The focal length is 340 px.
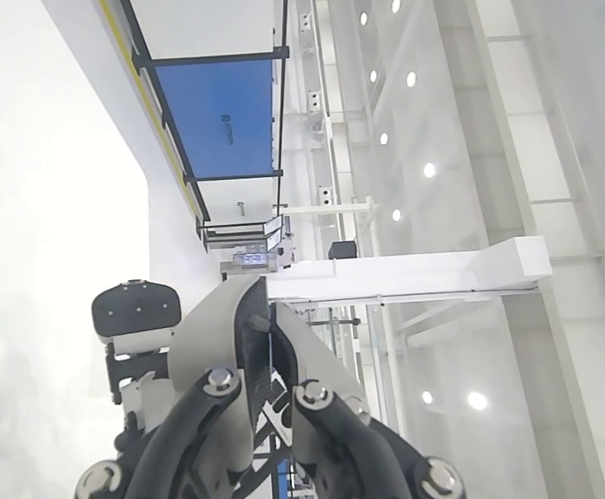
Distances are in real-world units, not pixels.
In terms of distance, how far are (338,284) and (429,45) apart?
2964 millimetres

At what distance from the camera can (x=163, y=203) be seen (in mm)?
2446

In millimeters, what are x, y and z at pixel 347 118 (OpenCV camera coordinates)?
(574, -1802, 5162)

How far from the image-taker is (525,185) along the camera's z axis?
126.13 inches

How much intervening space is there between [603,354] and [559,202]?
1.251 metres

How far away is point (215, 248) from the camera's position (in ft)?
12.216

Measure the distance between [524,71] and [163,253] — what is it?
3629 millimetres

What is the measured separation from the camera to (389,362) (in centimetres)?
459.8

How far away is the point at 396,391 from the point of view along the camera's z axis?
4.475 m

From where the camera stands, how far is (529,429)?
9.764ft

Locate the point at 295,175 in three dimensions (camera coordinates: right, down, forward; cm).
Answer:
(-14.1, -96.3, 473.0)

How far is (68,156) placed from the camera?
1.307 ft

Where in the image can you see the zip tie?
(260,323)

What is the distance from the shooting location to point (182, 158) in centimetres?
264.3

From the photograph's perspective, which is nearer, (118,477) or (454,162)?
(118,477)

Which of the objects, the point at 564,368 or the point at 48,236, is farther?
the point at 564,368

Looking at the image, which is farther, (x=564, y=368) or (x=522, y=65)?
(x=522, y=65)

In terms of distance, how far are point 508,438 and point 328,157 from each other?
378.2 cm
